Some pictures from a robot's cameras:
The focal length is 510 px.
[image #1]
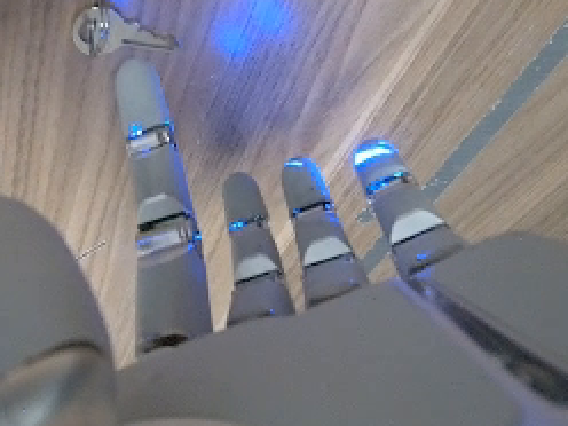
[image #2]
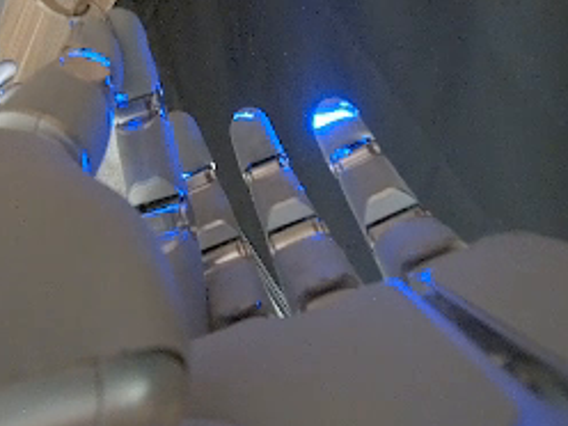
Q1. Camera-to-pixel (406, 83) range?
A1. 62 cm.

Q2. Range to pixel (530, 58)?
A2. 55 cm.

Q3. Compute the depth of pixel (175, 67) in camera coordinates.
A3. 77 cm.

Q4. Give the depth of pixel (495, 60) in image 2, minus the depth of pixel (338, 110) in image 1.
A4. 32 cm.

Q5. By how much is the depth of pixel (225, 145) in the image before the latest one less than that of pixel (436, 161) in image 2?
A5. 41 cm.

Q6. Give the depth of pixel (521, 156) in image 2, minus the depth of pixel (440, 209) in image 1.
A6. 25 cm.

